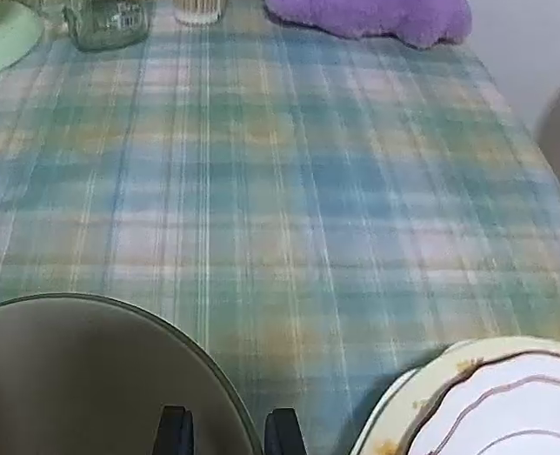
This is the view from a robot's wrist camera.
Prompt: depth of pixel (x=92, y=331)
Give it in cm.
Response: I'd say 13.5 centimetres.

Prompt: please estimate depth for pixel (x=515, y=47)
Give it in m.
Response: It's about 0.665 metres away.

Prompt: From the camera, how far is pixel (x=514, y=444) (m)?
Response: Somewhere near 0.230 metres.

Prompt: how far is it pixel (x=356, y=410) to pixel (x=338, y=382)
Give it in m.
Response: 0.018 metres

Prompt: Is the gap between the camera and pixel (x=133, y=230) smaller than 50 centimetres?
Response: Yep.

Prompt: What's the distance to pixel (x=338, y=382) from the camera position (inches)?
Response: Roughly 10.8 inches.

